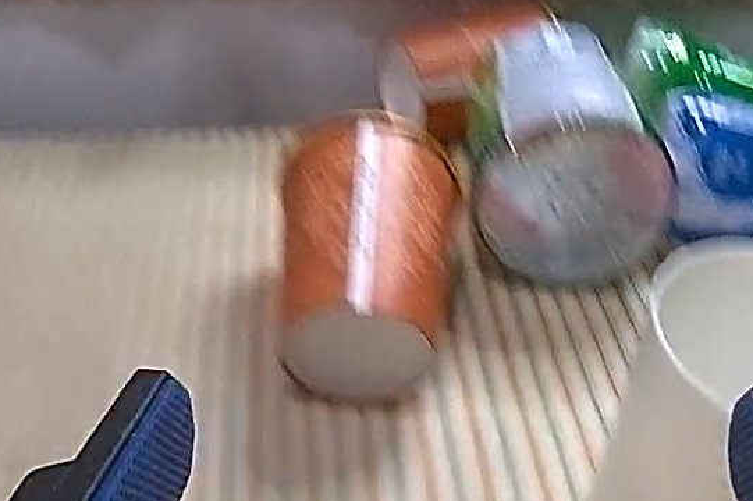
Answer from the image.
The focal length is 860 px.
If columns are counted from the image's left edge, is the plain white paper cup at (739, 312)'s column number minus the orange paper cup at (368, 192)'s positive or negative?
Positive.
With only rightward moves allowed in the camera's view, which of the plain white paper cup at (739, 312) or the orange paper cup at (368, 192) should be moved to close the gap between them?
The orange paper cup.
Which of the orange paper cup at (368, 192) or the plain white paper cup at (739, 312) survives longer if the picture is cropped upward from its bottom?
The orange paper cup.
